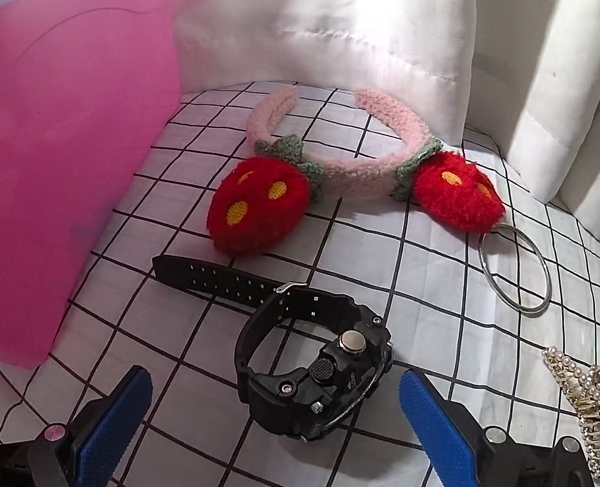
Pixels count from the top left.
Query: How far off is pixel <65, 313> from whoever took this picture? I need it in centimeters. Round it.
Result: 16
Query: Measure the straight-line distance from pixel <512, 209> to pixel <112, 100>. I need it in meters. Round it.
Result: 0.32
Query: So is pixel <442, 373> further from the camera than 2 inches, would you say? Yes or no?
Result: Yes
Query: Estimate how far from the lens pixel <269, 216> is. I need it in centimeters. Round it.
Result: 17
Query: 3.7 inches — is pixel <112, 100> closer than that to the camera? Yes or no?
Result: No
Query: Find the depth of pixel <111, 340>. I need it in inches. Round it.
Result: 6
